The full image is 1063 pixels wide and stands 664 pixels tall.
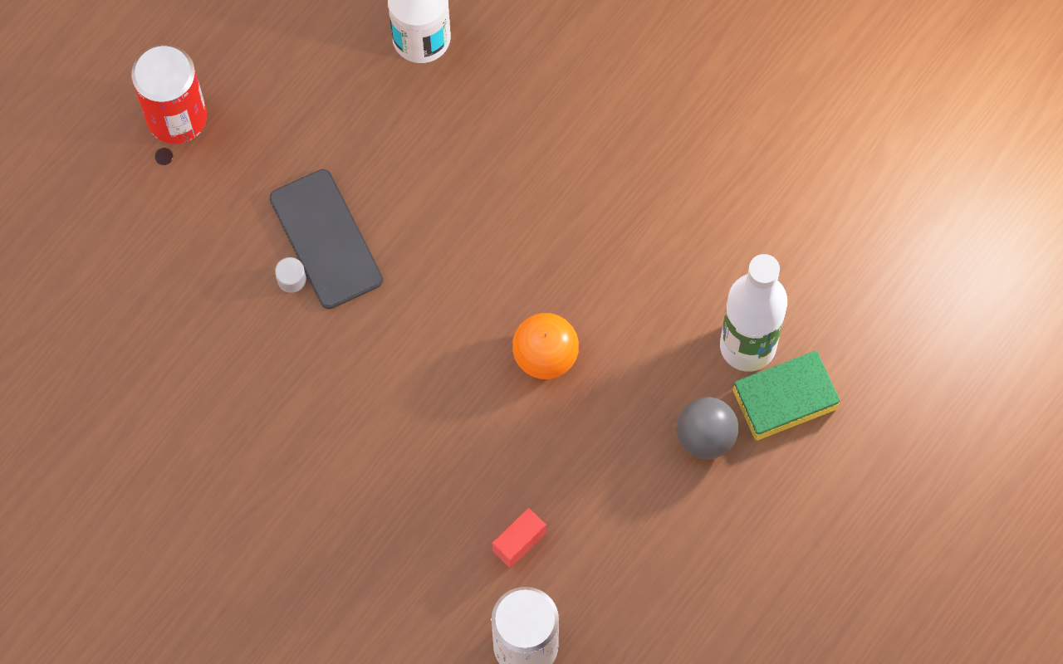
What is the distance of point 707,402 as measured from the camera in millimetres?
2862

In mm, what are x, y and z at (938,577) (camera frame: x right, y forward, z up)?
(417, 2860, -252)

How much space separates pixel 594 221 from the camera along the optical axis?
2990 millimetres

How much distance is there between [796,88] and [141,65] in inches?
27.87

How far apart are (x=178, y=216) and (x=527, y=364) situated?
1.381ft

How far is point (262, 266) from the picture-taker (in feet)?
9.761

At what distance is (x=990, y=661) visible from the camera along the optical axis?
2831 mm

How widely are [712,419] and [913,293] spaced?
0.280 meters

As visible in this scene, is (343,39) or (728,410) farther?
(343,39)

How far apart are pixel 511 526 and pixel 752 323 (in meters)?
0.323

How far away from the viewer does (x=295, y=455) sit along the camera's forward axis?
290.6 centimetres

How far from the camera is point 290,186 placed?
2.996 m

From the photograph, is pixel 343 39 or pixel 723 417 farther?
pixel 343 39

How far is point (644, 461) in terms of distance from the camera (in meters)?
2.902

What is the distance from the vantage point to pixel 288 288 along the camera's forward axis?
2952 mm

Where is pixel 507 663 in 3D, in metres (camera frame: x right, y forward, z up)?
(-0.025, 2.790, -0.332)
